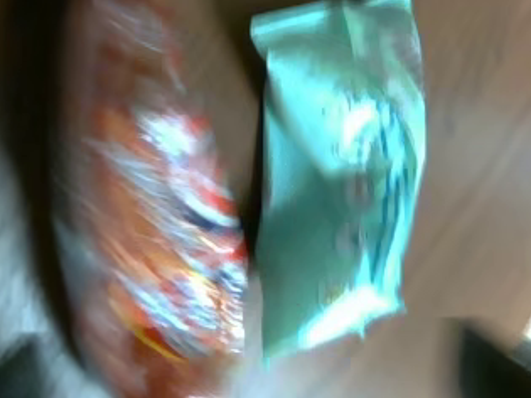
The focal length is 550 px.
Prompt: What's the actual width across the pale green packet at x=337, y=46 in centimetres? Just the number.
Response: 5

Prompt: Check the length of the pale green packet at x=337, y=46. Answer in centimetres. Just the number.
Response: 11

